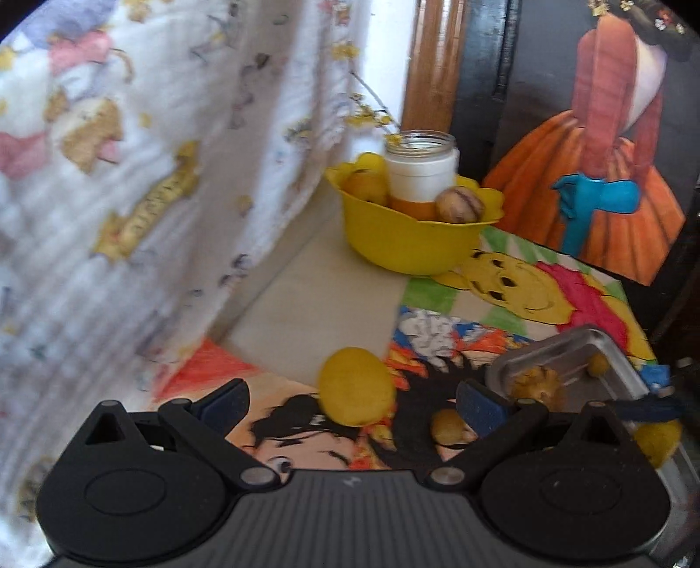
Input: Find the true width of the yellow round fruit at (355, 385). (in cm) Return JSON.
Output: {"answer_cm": 5.3}
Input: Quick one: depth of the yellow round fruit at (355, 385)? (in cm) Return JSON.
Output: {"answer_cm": 21.5}
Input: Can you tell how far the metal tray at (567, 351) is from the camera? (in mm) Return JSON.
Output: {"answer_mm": 306}
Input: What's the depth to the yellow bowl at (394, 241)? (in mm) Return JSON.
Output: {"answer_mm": 336}
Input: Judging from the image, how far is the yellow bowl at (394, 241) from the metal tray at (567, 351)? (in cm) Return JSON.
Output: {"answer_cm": 23.4}
